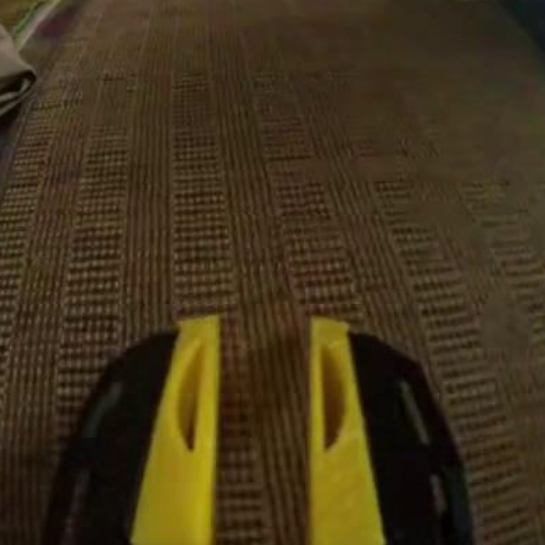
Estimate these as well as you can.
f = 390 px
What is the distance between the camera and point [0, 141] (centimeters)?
Around 32.1cm.
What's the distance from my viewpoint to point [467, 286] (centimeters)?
Around 21.9cm.
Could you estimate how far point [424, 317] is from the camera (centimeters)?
Around 20.8cm.
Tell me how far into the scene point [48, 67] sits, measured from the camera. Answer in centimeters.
Around 36.3cm.
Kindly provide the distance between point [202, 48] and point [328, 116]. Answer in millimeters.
Around 171mm.
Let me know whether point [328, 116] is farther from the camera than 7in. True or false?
True.
